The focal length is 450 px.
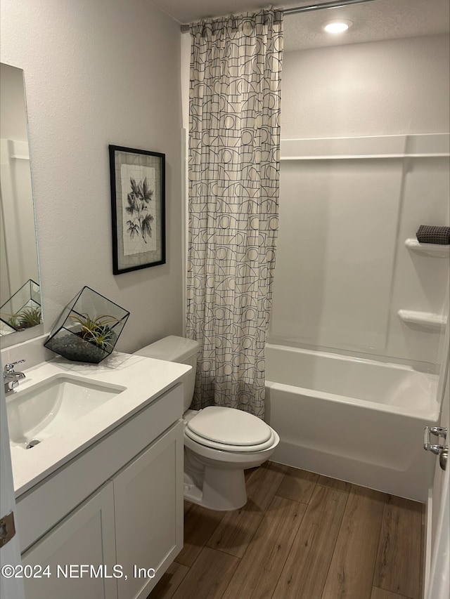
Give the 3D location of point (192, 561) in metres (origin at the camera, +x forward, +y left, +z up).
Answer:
(1.99, 0.14, -1.15)

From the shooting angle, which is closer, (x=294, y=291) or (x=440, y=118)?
(x=440, y=118)

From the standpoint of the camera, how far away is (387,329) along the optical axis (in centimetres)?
295

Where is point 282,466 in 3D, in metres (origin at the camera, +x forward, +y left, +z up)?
(2.67, -0.34, -0.99)

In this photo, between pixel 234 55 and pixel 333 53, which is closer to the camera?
pixel 234 55

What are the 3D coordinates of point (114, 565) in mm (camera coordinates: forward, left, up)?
(1479, 363, -873)

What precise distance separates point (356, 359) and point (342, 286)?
499 mm

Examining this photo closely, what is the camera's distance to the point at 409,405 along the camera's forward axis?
2.71m

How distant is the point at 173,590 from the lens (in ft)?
6.04

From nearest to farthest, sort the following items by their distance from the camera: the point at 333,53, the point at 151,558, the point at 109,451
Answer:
the point at 109,451, the point at 151,558, the point at 333,53

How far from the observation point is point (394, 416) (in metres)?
2.35

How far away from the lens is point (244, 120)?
235 cm

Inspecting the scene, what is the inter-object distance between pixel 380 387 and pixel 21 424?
220cm

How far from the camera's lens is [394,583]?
1.89 meters

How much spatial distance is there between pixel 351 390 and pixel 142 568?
184cm

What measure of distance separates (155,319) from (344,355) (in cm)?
136

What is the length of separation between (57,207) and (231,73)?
120 cm

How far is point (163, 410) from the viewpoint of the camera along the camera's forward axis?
1.69 meters

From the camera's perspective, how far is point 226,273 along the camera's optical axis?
2564mm

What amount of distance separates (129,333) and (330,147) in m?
1.73

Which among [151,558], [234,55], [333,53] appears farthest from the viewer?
[333,53]

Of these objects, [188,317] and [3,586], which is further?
[188,317]

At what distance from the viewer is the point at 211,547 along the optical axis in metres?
2.07
